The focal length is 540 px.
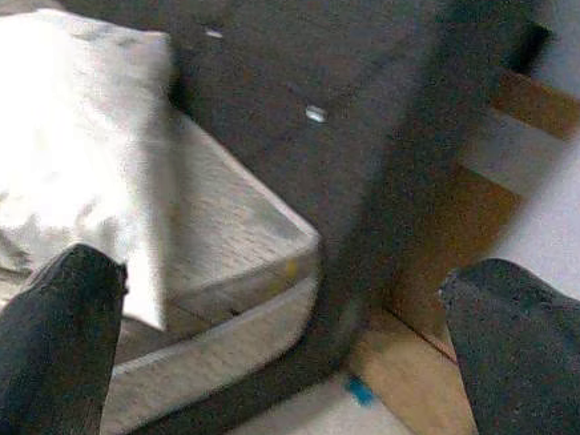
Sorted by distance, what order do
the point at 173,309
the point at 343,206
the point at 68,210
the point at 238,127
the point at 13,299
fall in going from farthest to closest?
the point at 238,127
the point at 343,206
the point at 173,309
the point at 68,210
the point at 13,299

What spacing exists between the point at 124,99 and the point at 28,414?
69.5 cm

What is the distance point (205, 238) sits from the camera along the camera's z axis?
2.466ft

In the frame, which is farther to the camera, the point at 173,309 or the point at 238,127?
the point at 238,127

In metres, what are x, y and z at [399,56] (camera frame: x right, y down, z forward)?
(0.130, -0.192, 0.683)

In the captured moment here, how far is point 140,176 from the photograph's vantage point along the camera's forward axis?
61.1 centimetres

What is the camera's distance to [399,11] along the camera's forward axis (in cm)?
67.1

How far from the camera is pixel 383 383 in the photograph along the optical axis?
43.10 inches

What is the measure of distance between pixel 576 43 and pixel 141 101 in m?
0.710

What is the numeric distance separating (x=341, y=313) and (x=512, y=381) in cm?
87.5

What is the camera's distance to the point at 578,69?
953 millimetres

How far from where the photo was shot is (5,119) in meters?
0.585

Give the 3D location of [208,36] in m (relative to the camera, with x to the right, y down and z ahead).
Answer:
(-0.142, -0.307, 0.940)

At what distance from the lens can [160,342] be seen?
64.4 centimetres

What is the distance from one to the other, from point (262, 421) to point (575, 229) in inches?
25.58

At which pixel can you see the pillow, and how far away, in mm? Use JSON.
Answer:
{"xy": [19, 164], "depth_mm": 558}

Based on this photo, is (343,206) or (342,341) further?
(342,341)

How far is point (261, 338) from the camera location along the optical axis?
0.793m
